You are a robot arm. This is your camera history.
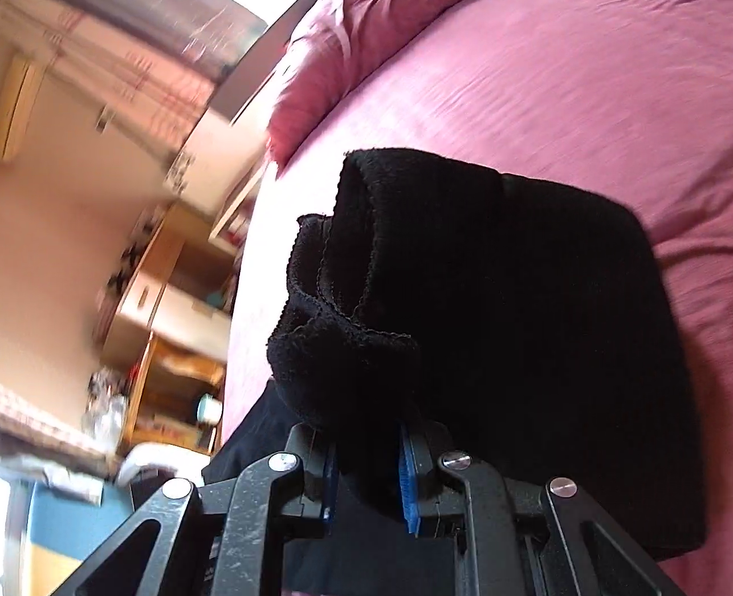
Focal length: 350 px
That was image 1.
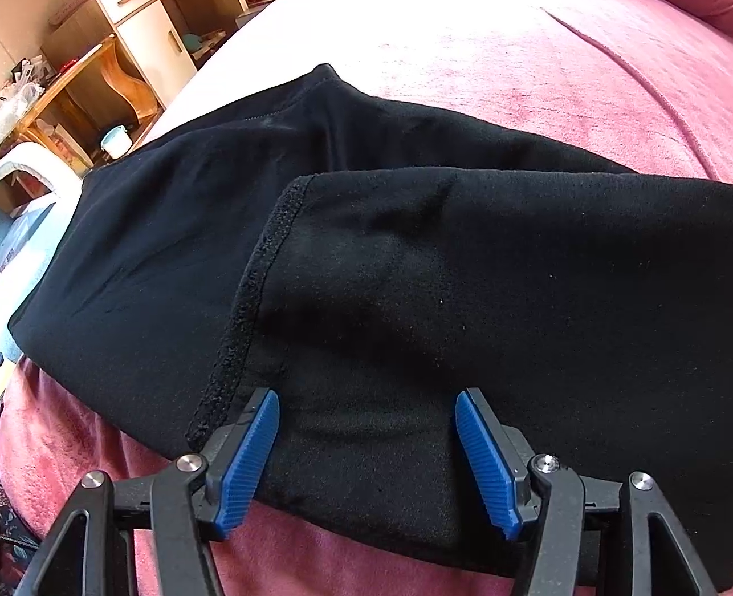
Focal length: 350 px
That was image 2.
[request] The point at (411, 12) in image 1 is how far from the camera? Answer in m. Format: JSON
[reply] {"answer_m": 0.787}
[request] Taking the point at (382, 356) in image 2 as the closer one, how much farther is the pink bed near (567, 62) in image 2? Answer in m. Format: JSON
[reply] {"answer_m": 0.116}
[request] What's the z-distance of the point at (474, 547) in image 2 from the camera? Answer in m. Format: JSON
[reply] {"answer_m": 0.093}
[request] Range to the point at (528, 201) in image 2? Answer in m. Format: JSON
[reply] {"answer_m": 0.127}
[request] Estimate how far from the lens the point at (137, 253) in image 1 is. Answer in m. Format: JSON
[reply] {"answer_m": 1.943}
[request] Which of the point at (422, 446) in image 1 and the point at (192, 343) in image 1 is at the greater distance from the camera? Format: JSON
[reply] {"answer": "point at (192, 343) in image 1"}
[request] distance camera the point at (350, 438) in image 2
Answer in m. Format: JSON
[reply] {"answer_m": 0.120}
